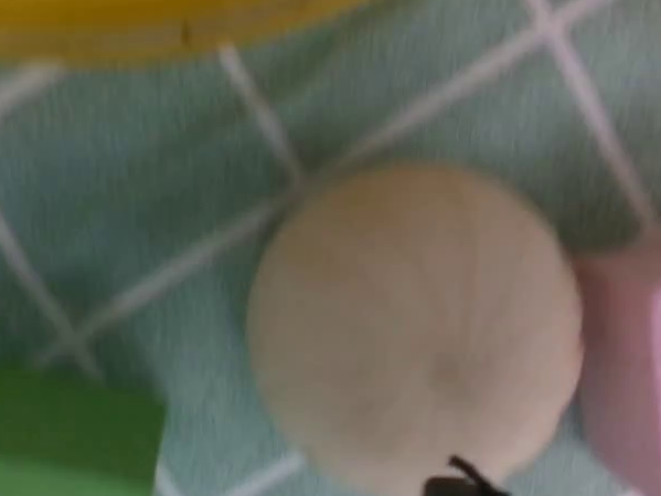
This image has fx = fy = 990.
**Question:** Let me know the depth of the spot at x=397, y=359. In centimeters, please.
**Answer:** 14.7 cm

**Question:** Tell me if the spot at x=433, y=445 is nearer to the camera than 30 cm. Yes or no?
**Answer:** yes

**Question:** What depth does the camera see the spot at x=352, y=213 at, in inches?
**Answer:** 6.0 in

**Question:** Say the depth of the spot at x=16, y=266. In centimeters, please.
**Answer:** 16.7 cm

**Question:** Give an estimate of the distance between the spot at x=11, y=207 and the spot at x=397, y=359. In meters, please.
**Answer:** 0.071 m

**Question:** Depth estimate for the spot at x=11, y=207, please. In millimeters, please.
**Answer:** 166 mm

